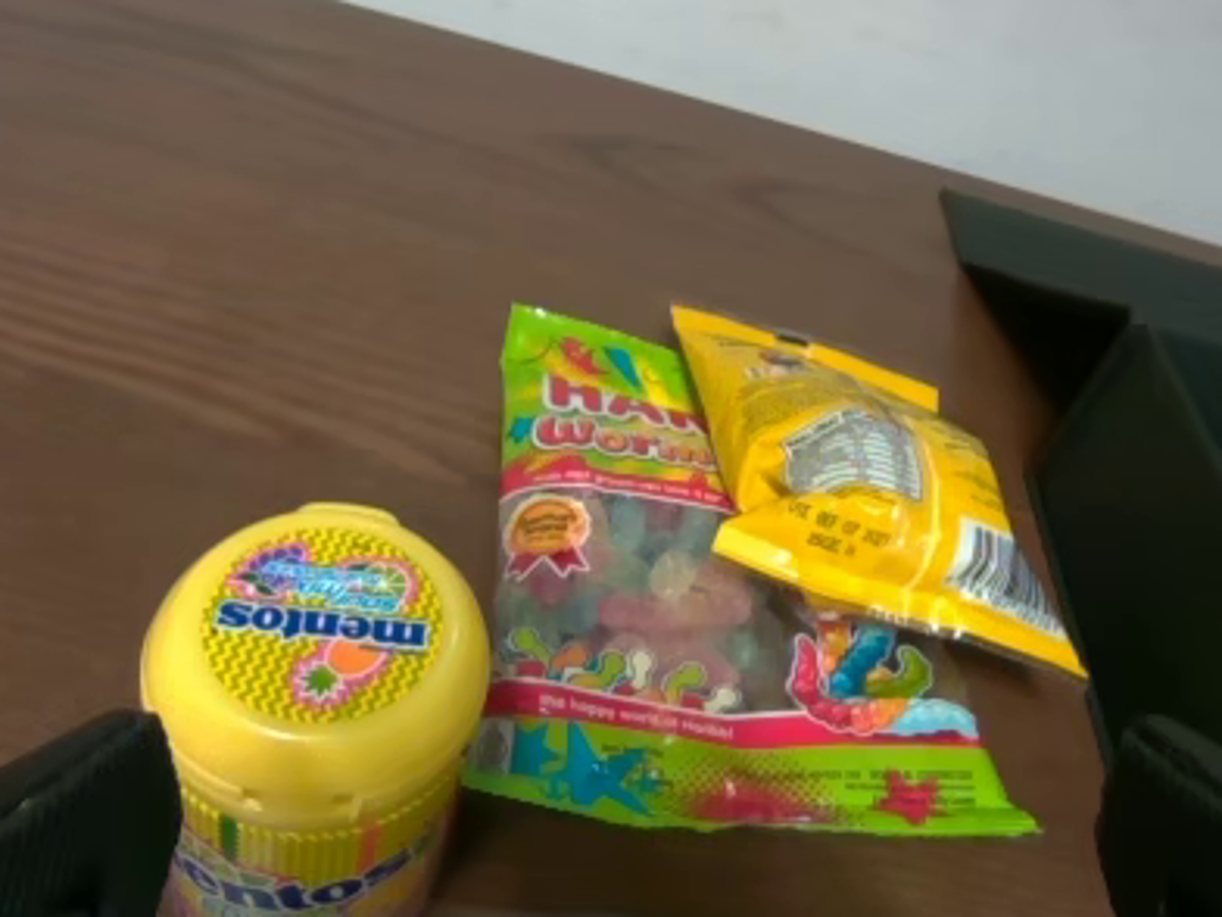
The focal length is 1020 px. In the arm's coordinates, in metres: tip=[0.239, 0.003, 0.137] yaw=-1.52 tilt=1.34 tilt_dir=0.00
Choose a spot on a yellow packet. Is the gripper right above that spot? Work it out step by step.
Yellow packet: at (868, 522)
Spot straight below the gripper: below the image
Error right in the image ≈ 0.087 m
Error up in the image ≈ 0.141 m
Image right, in the arm's axes = (cos(yaw), sin(yaw)) = (cos(-1.52), sin(-1.52)) = (0.051, -0.999)
Image up, in the arm's axes = (-sin(yaw), cos(yaw)) = (0.999, 0.051)
Move = error right · image right + error up · image up = 0.087 · (0.051, -0.999) + 0.141 · (0.999, 0.051) = (0.145, -0.080) m
New position = tip + move = (0.239, 0.003) + (0.145, -0.080) = (0.384, -0.077) m
Length of the move = √(0.145² + (-0.080)²) = 0.166 m
Lined up (within 0.02 m)? 0.166 ≥ 0.02, so no
